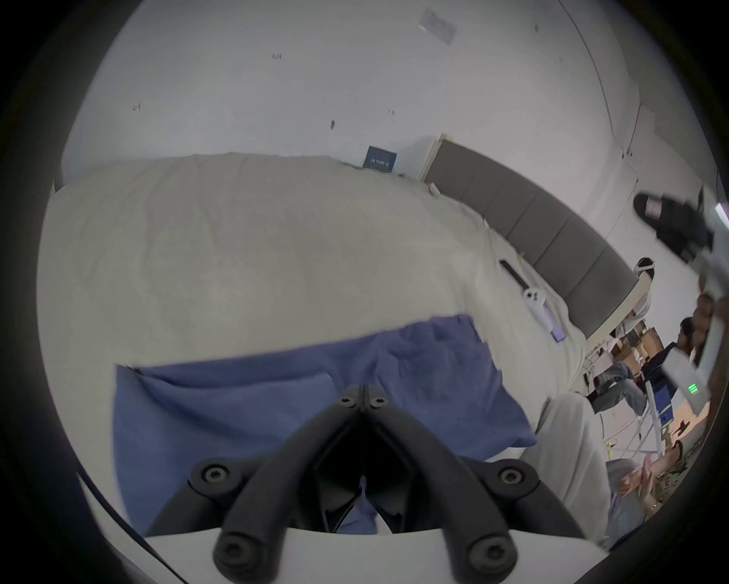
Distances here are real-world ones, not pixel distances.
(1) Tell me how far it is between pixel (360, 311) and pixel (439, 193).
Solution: Roughly 894 millimetres.
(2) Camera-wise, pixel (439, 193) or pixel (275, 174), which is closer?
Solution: Pixel (275, 174).
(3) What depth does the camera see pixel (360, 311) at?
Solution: Roughly 287 millimetres.
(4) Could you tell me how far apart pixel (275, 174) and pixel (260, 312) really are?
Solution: Roughly 517 millimetres.
